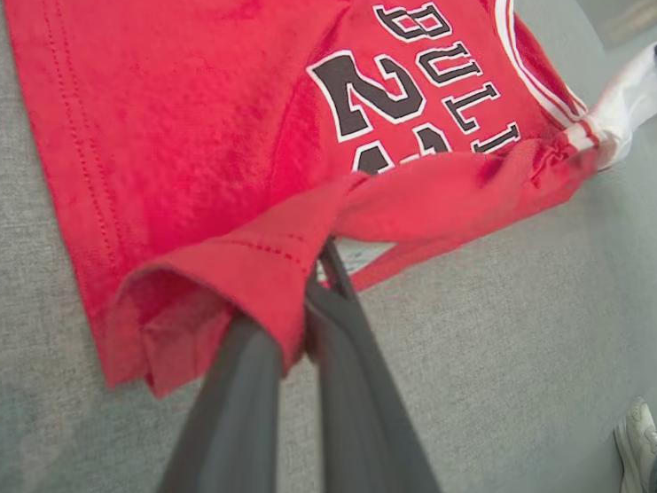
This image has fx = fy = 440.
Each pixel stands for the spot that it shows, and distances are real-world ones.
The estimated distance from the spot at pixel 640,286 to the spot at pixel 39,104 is 19.2 inches.
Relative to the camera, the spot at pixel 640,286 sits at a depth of 16.7 inches.
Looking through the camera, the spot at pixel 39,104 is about 5.3 inches away.
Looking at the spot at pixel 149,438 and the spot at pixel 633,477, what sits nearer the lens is the spot at pixel 149,438.
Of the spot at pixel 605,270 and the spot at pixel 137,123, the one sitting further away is the spot at pixel 605,270.
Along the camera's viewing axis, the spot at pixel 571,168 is 12.3 inches out.
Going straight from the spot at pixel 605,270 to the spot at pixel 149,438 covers 14.8 inches.
